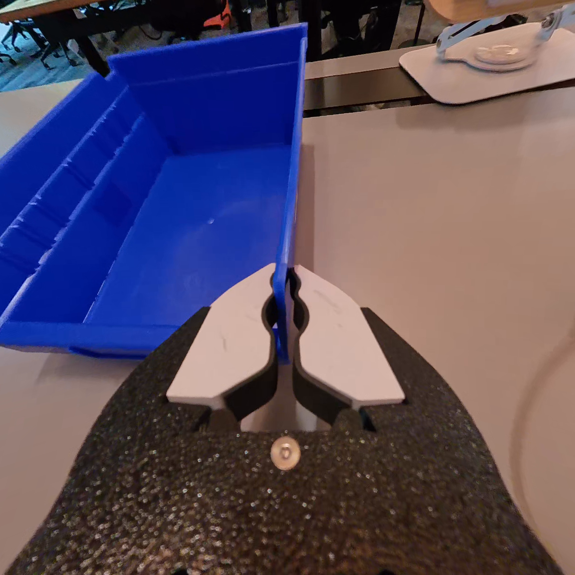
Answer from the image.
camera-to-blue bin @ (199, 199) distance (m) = 0.27
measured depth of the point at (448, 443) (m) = 0.05
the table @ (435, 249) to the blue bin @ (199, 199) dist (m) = 0.25
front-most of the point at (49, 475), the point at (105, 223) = point at (49, 475)
